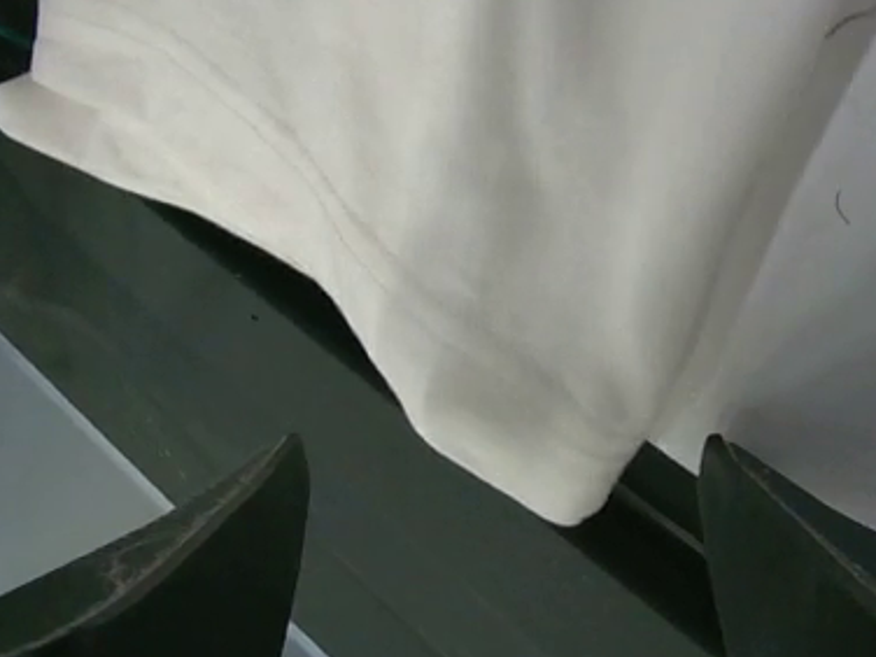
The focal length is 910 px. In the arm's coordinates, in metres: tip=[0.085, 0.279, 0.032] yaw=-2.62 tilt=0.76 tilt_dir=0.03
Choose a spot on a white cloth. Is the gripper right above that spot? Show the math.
White cloth: at (467, 40)
Where the gripper would land: (558, 420)
Error right in the image ≈ -0.024 m
Error up in the image ≈ 0.060 m
Image right, in the arm's axes = (cos(yaw), sin(yaw)) = (cos(-2.62), sin(-2.62)) = (-0.867, -0.498)
Image up, in the arm's axes = (-sin(yaw), cos(yaw)) = (0.498, -0.867)
Move = error right × image right + error up × image up = -0.024 × (-0.867, -0.498) + 0.060 × (0.498, -0.867) = (0.051, -0.040) m
Goal = tip + move = (0.085, 0.279) + (0.051, -0.040) = (0.136, 0.239) m
Length of the move = √(0.051² + (-0.040)²) = 0.065 m
Lined up (within 0.02 m)? 0.065 ≥ 0.02, so no
